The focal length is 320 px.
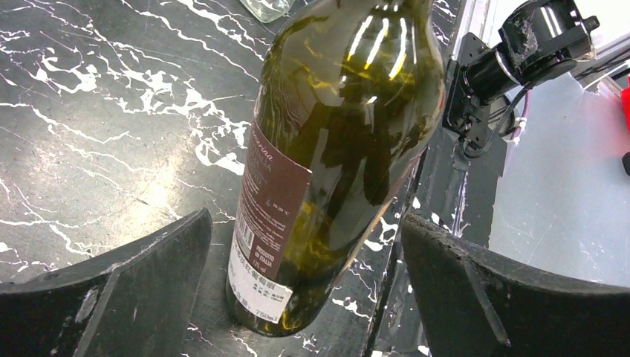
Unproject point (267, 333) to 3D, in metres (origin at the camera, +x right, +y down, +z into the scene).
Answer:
(-0.027, 0.098, 0.207)

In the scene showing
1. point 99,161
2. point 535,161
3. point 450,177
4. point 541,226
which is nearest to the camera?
point 99,161

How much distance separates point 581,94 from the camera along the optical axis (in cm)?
62.4

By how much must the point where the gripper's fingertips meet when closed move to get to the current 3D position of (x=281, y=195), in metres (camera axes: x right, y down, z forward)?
(-0.008, -0.012, -0.023)

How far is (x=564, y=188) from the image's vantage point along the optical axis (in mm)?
503

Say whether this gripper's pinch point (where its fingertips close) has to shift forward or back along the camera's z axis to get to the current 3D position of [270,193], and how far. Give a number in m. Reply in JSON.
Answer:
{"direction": "back", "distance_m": 0.020}

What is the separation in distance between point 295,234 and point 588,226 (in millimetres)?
574

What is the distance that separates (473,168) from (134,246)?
0.424m

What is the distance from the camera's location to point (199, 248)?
0.137m

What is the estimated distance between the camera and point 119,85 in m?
0.269

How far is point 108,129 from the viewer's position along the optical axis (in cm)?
25.5

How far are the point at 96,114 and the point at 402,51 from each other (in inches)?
9.96

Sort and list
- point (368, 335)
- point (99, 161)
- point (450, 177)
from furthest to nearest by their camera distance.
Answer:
1. point (450, 177)
2. point (368, 335)
3. point (99, 161)

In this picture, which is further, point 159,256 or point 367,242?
point 367,242

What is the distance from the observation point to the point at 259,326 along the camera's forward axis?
7.87 inches

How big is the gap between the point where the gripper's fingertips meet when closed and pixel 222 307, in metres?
0.146

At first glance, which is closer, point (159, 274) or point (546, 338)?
point (546, 338)

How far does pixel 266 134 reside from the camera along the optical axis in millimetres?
120

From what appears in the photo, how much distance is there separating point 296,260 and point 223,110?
19.7 cm

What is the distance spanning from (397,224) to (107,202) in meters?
0.271

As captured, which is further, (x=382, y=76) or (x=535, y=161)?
(x=535, y=161)

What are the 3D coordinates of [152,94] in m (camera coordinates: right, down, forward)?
(-0.136, -0.076, 0.278)

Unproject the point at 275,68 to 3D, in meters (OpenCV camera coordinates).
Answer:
(-0.012, -0.039, 0.111)

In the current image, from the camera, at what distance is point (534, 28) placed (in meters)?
0.355

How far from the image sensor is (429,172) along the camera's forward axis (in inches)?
15.31

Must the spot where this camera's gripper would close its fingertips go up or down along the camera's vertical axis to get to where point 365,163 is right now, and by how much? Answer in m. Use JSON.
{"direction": "up", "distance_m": 0.024}

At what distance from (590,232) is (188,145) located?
23.63 inches
